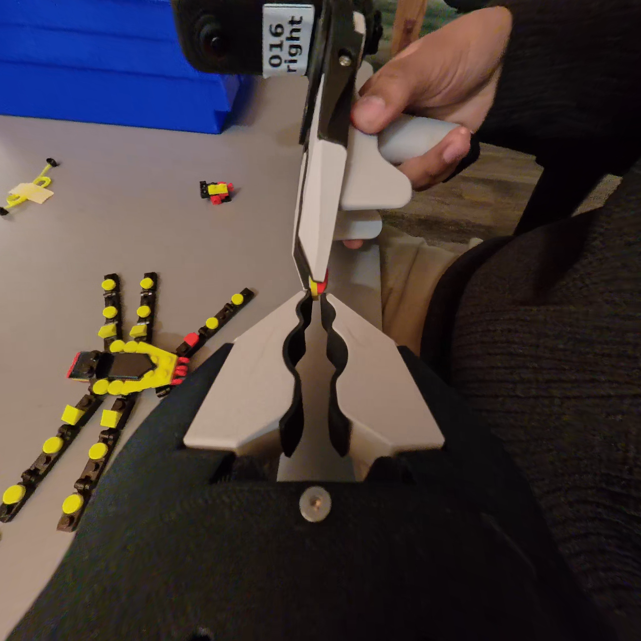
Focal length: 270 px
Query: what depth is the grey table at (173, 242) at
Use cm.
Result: ~22.5 centimeters.
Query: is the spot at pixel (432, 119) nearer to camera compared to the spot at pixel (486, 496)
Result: No.
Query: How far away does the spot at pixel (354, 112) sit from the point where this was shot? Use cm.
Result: ~14.1 centimeters.
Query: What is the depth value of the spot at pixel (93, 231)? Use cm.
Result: ~22.5 centimeters.
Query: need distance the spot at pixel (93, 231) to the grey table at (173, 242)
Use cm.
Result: ~6.8 centimeters.
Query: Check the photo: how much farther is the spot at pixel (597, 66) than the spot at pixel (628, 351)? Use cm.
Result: ~6.0 centimeters.
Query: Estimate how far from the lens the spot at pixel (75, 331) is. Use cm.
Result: ~18.4 centimeters.
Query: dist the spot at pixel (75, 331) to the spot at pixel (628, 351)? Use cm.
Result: ~31.0 centimeters.
